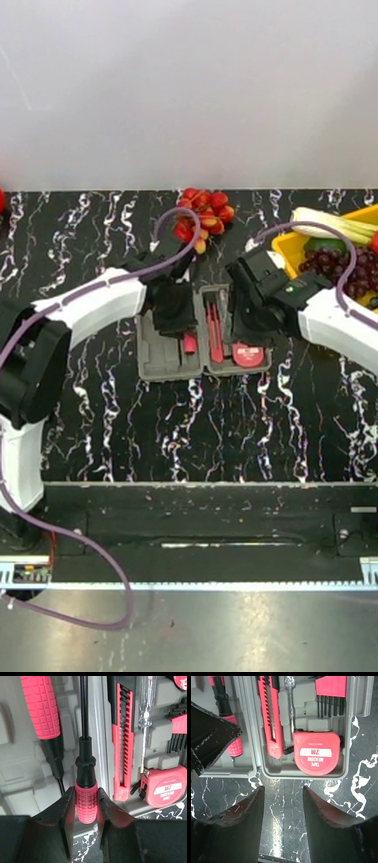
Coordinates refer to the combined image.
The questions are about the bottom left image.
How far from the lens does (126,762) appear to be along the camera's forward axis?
0.564 ft

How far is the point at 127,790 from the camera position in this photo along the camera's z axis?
0.19 m

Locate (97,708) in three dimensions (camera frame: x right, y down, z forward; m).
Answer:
(0.003, -0.051, 0.128)

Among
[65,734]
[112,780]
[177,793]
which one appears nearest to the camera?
[65,734]

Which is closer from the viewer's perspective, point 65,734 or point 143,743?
point 65,734

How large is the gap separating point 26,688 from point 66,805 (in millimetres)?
86

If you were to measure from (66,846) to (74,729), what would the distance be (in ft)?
0.31

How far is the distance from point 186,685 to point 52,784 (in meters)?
0.16

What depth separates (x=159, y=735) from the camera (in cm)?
16.5

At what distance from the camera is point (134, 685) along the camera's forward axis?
0.422 feet

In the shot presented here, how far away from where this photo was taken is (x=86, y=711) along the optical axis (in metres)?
0.10

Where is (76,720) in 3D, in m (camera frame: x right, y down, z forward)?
(-0.015, -0.041, 0.128)

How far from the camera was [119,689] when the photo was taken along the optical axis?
128mm

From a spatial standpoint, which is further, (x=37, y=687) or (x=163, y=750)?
(x=163, y=750)

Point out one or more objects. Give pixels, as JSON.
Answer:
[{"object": "clear tester screwdriver", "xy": [145, 707]}]

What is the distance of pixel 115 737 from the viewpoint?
0.15m

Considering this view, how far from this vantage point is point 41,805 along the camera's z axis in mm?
159

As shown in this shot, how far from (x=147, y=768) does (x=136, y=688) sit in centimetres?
9.3
